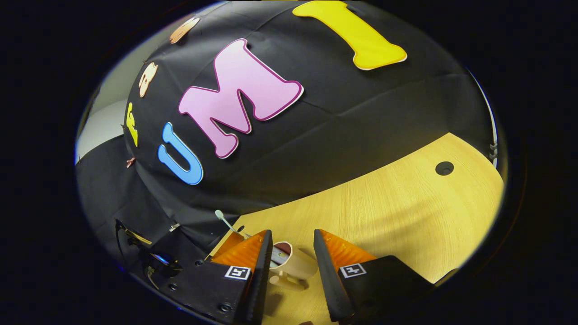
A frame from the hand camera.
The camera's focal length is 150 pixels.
| pixel (235,220) range from camera (mm) | 827 |
| pixel (354,94) depth from viewpoint (mm) | 282 |
| pixel (238,164) depth (mm) | 481 |
